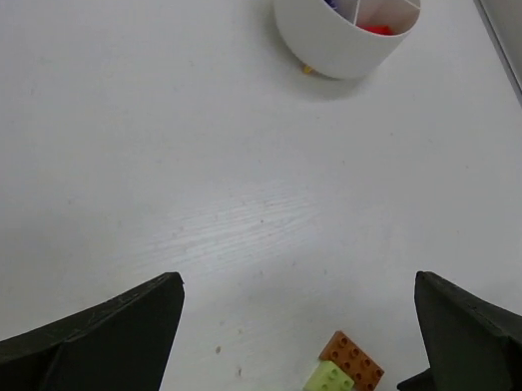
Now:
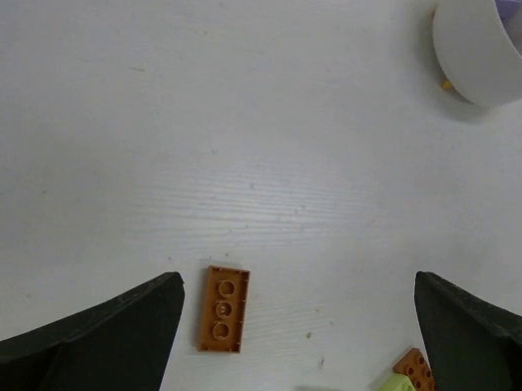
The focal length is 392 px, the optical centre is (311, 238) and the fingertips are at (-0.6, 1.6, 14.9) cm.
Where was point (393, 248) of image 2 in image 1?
[290, 242]
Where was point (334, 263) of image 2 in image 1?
[229, 273]
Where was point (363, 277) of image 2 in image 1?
[264, 279]
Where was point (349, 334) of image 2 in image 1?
[262, 337]
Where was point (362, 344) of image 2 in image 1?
[279, 343]
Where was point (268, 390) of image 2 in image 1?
out of view
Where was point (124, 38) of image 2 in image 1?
out of view
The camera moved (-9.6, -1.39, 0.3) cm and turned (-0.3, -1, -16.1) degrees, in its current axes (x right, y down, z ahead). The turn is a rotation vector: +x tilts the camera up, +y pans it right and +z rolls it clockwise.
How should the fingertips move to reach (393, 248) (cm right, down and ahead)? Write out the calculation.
In image 1: (290, 242)
Lens distortion: small
Corrected for the turn = (290, 242) rotated by (0.3, 1, 16.1) degrees = (297, 235)
Shift in x = 297 - 393 = -96 px
Pixels from centre = 297 - 311 = -14 px
Depth = (focal length × move right - pixels from centre × move ahead) / shift = (392 × (-9.6) - (-14) × 0.3) / (-96) = (-3763.2 - (-4.2)) / (-96) = -3759 / (-96) = 39.2 cm
Right of the camera = (x - centre x) × depth / focal length = (393 - 311) × 39.2 / 392 = 8.2 cm
Down from the camera = (y - centre y) × depth / focal length = (248 - 238) × 39.2 / 392 = 1.0 cm
Offset = (right, down, depth) - fingertips = (8.2, 1.0, 39.2) - (-0.6, 1.6, 14.9) = (8.8, -0.6, 24.3) cm
Is that point where the fingertips would close? no
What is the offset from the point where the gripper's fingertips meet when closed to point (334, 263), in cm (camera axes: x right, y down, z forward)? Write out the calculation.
In image 1: (229, 273)
Lens distortion: small
Corrected for the turn = (229, 273) rotated by (0.3, 1, 16.1) degrees = (230, 248)
Shift in x = 230 - 334 = -104 px
Pixels from centre = 230 - 311 = -81 px
Depth = (focal length × move right - pixels from centre × move ahead) / shift = (392 × (-9.6) - (-81) × 0.3) / (-104) = (-3763.2 - (-24.3)) / (-104) = -3738.9 / (-104) = 36.0 cm
Right of the camera = (x - centre x) × depth / focal length = (334 - 311) × 36.0 / 392 = 2.1 cm
Down from the camera = (y - centre y) × depth / focal length = (263 - 238) × 36.0 / 392 = 2.3 cm
Offset = (right, down, depth) - fingertips = (2.1, 2.3, 36.0) - (-0.6, 1.6, 14.9) = (2.7, 0.7, 21.1) cm
Is that point where the fingertips would close? no
